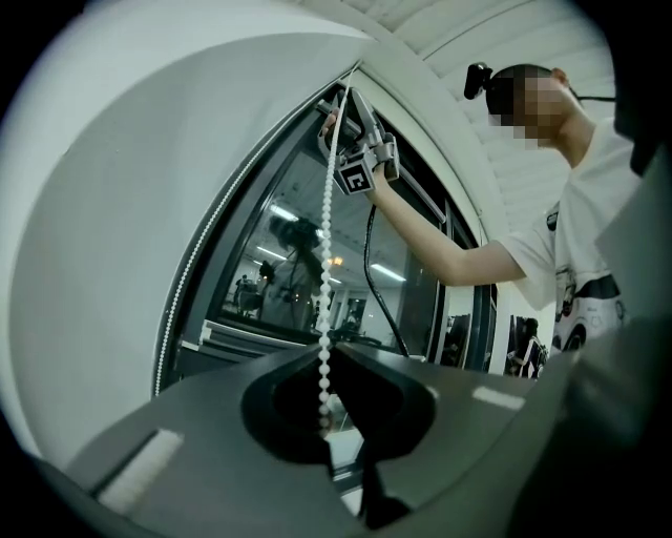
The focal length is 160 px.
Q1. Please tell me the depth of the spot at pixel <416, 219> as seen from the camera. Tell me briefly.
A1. About 28.7 centimeters from the camera.

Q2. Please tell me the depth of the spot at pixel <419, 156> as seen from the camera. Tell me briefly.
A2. About 63.6 centimeters from the camera.

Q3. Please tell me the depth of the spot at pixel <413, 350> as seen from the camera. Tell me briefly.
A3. About 51.5 centimeters from the camera.

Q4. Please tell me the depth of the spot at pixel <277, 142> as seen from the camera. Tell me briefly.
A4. About 29.9 centimeters from the camera.

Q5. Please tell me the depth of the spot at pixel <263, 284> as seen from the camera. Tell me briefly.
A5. About 28.3 centimeters from the camera.

